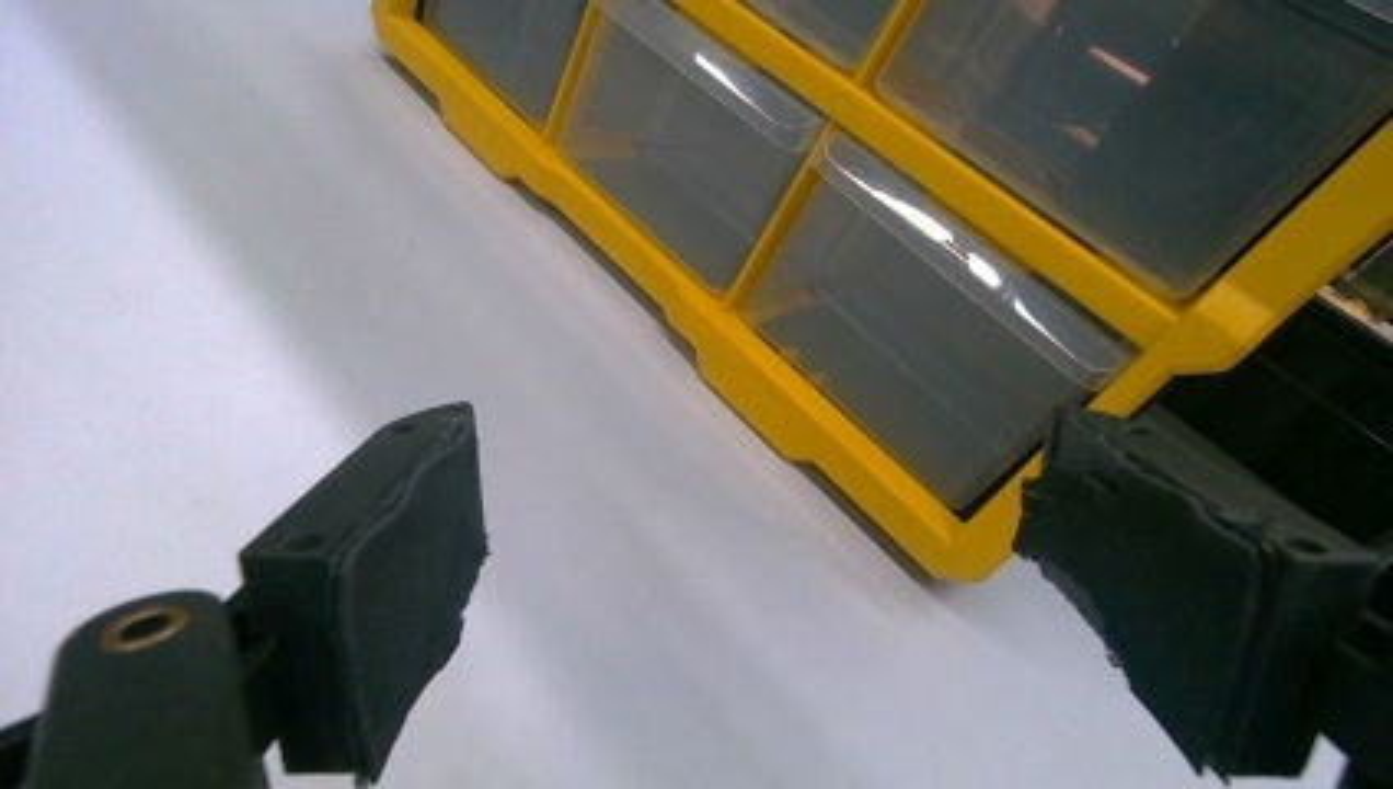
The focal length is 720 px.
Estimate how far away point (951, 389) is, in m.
0.24
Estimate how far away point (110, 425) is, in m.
0.17
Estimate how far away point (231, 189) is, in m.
0.25
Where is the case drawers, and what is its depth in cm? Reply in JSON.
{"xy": [921, 313], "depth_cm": 23.7}
